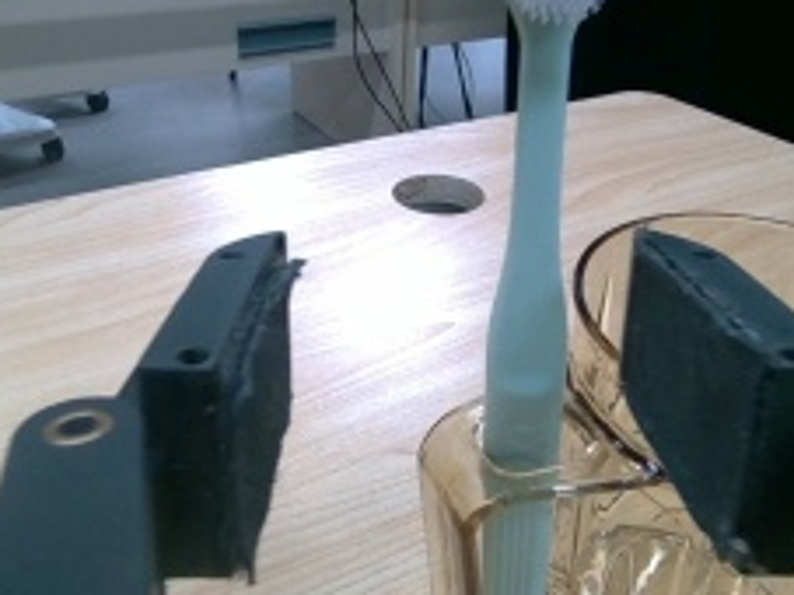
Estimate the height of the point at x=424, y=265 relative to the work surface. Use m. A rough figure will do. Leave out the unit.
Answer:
0.00
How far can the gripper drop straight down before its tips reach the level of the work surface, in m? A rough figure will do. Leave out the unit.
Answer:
0.12
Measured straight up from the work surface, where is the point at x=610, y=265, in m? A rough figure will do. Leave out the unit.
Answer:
0.09
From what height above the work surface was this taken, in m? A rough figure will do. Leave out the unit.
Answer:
0.18
